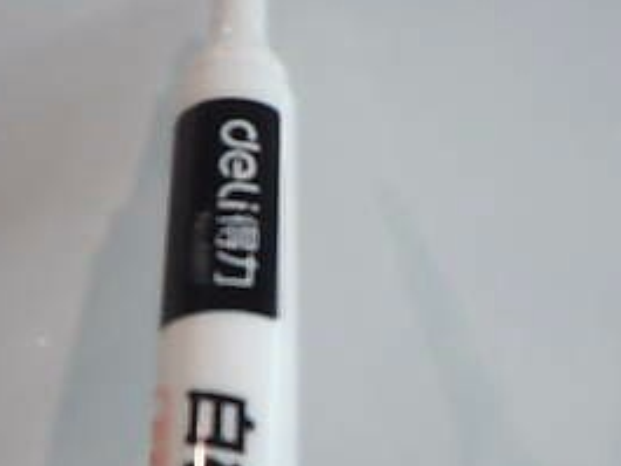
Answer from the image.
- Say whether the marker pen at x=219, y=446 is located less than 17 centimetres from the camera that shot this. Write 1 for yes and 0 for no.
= 1
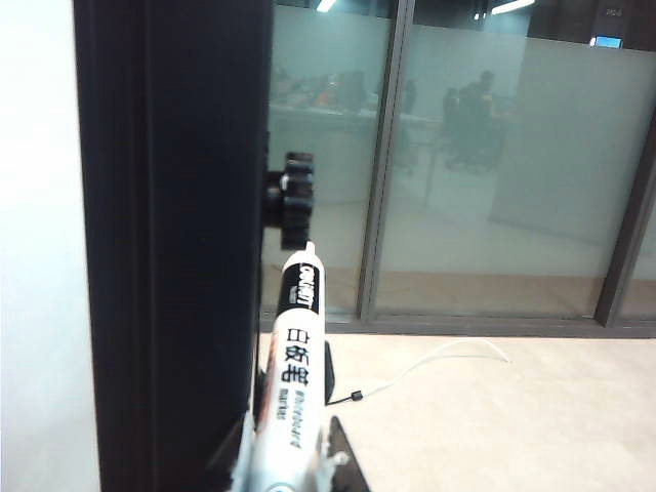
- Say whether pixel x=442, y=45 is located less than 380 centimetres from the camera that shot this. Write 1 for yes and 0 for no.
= 1
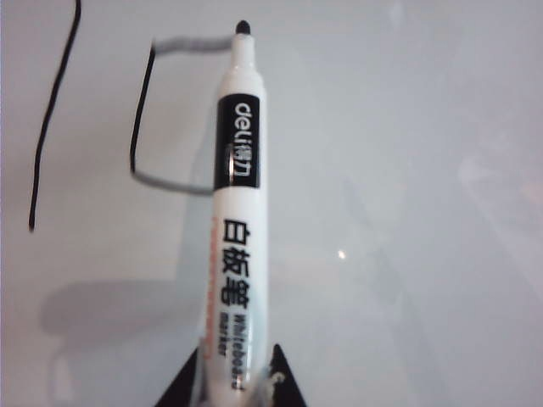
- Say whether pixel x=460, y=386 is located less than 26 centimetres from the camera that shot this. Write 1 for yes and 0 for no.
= 1
